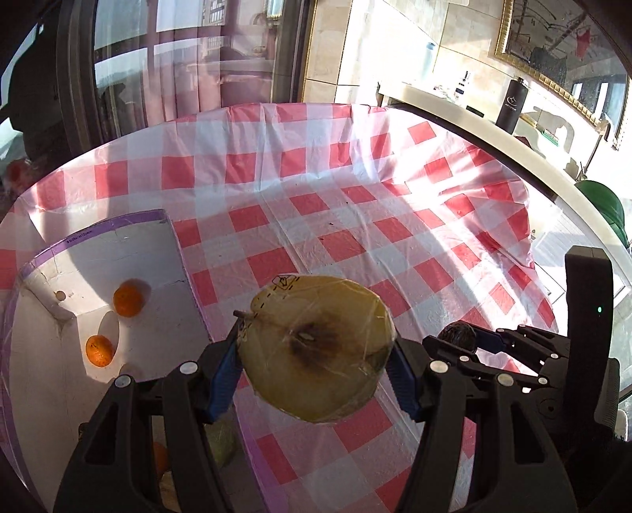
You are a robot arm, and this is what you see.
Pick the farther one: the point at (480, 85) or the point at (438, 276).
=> The point at (480, 85)
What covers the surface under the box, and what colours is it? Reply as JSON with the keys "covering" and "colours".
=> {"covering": "checked tablecloth", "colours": ["red", "white"]}
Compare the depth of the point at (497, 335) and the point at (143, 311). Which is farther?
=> The point at (143, 311)
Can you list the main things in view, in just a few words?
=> Gripper, wrapped yellowish round object, box, small orange fruits, tablecloth, mirror
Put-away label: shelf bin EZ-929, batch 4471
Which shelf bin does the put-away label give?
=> Bin EZ-929
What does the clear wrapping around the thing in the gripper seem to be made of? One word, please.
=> Plastic
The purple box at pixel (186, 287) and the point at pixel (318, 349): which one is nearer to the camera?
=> The point at pixel (318, 349)
